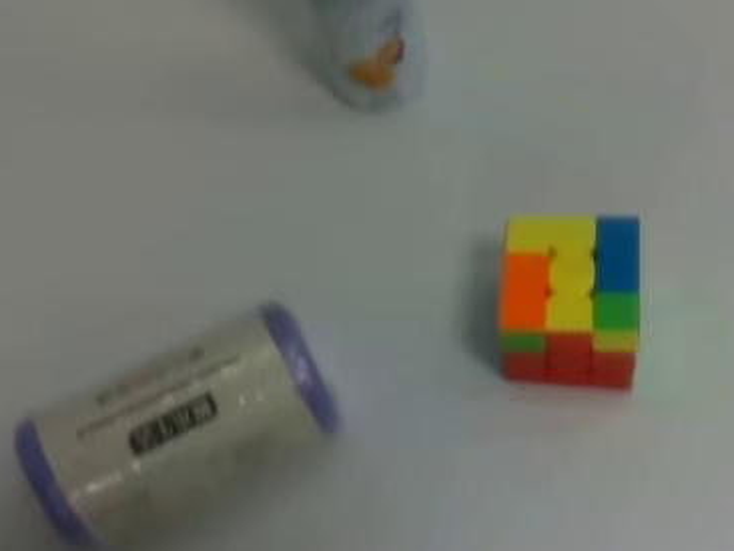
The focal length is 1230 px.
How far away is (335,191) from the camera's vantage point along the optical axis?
598 millimetres

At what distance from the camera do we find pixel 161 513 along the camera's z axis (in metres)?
0.495

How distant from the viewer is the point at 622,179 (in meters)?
0.572

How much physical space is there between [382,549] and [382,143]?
205 mm

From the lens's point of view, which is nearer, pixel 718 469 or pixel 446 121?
pixel 718 469

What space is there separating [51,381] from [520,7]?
0.971 ft

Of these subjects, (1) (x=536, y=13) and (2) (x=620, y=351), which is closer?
(2) (x=620, y=351)

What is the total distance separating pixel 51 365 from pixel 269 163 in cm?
14.0

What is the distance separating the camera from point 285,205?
599 mm

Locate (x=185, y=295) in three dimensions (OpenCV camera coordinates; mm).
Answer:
(-84, 10, 583)

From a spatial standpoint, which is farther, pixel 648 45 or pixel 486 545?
pixel 648 45

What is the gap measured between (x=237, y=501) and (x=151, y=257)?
0.440 feet

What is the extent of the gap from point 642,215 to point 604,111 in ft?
0.205

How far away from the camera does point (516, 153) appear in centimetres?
59.1

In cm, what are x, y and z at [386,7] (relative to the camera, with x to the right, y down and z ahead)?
(0.9, -11.9, 55.1)

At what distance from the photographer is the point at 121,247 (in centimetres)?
60.2

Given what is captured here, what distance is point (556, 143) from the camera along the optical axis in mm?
589

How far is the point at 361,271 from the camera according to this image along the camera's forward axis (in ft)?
1.879

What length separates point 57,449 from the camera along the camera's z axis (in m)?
0.483

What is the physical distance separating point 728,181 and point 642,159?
0.042 metres

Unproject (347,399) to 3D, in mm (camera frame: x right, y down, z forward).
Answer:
(-8, 55, 541)
